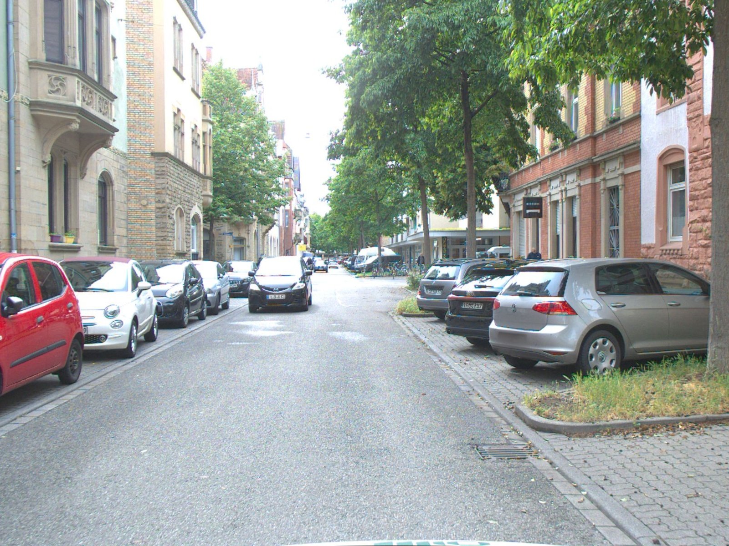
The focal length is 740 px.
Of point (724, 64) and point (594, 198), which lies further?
point (594, 198)

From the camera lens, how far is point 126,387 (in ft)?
29.4

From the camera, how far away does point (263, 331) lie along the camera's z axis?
15729mm

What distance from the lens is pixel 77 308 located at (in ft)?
30.3

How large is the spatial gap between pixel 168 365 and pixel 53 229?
332 inches

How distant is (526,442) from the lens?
249 inches

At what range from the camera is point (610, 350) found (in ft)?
29.1

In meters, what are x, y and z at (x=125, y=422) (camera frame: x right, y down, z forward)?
(-2.26, 1.34, 7.06)

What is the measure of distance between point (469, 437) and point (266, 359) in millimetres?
5578

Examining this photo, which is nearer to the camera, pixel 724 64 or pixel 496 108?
pixel 724 64

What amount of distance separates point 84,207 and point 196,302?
427cm

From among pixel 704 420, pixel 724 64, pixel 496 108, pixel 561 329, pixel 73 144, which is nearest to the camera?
pixel 704 420

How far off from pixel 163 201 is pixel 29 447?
2414cm

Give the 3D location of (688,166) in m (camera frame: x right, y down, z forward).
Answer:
(7.69, -2.42, 17.15)

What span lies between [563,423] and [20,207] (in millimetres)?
12675

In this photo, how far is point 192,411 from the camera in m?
7.55

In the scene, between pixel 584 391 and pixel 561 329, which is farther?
pixel 561 329

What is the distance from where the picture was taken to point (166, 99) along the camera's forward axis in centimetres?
2944

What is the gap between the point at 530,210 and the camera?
28585mm

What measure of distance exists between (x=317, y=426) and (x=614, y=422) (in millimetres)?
2700

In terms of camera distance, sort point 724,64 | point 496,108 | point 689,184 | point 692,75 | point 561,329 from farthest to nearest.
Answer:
point 496,108 > point 689,184 > point 692,75 > point 561,329 > point 724,64

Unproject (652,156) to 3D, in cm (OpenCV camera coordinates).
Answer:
(765, -296, 1923)

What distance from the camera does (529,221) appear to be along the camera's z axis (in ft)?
103
